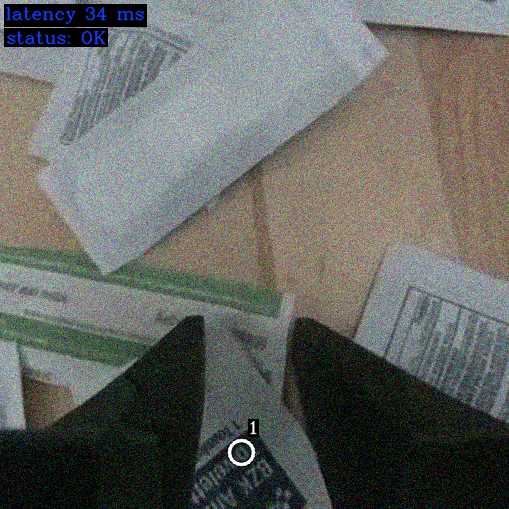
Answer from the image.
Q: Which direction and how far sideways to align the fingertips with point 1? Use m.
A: left 0.005
